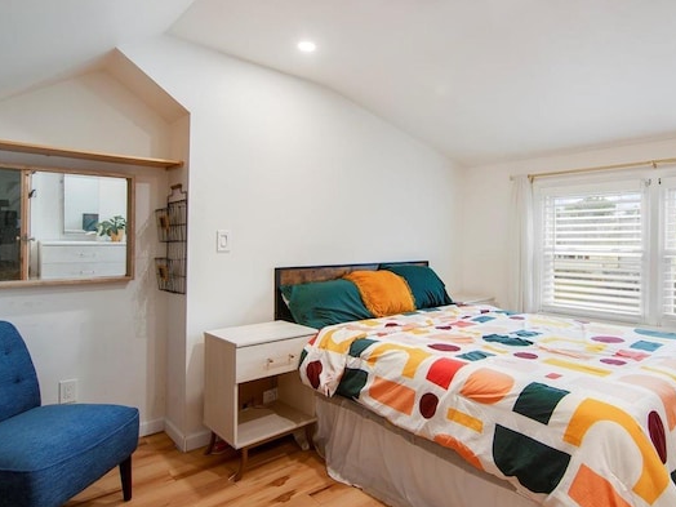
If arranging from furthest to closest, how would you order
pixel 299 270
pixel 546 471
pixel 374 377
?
1. pixel 299 270
2. pixel 374 377
3. pixel 546 471

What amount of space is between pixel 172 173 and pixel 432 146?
238 cm

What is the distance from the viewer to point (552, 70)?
99.5 inches

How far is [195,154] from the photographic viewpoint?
259cm

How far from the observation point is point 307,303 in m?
2.78

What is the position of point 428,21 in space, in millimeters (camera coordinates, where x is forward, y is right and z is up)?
(2255, 494, 1258)

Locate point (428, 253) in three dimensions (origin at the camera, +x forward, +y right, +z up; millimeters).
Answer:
(4015, 873, 1)

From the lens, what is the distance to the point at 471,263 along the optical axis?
431 centimetres

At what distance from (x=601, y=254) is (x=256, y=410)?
2.97 metres

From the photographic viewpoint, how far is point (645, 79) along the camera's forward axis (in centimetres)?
243

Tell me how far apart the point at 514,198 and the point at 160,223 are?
2.98m

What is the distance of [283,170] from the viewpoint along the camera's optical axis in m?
2.98

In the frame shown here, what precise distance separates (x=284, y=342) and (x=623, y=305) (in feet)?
9.04

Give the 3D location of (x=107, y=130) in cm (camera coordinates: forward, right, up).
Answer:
(258, -135, 72)

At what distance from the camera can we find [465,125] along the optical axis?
136 inches

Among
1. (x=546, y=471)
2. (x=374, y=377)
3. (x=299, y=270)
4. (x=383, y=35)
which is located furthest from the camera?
(x=299, y=270)

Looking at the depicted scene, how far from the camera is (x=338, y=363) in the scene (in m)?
2.25

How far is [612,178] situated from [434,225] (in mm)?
1531

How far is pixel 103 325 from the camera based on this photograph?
2.60 m

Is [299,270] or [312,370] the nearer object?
[312,370]

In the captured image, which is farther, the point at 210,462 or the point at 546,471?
the point at 210,462

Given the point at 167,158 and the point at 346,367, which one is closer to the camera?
the point at 346,367

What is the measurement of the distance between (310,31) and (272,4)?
0.99 feet
